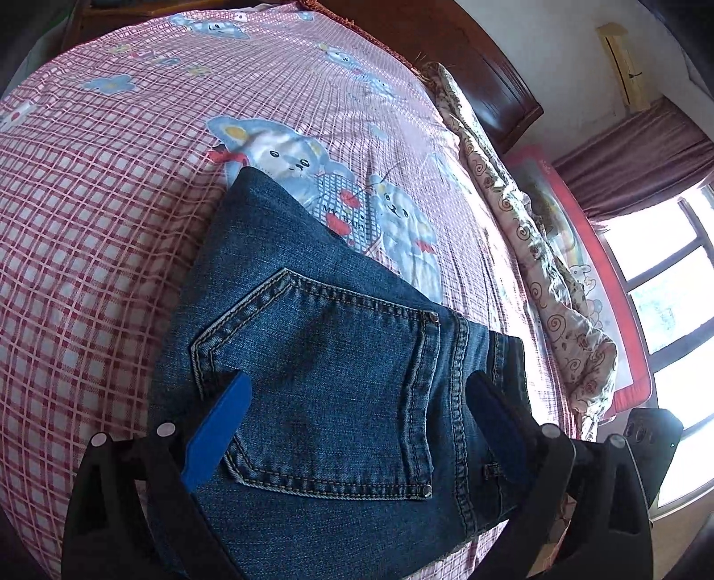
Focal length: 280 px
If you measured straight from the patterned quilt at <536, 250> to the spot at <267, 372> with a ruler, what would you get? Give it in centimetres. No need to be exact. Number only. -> 78
